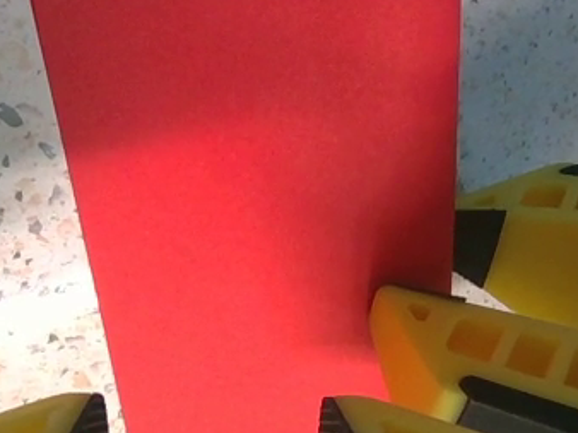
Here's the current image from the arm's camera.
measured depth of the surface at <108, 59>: 0.118 metres.
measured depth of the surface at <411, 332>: 0.154 metres.
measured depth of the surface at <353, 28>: 0.146 metres.
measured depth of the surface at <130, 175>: 0.129 metres.
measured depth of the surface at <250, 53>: 0.135 metres.
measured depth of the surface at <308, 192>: 0.155 metres.
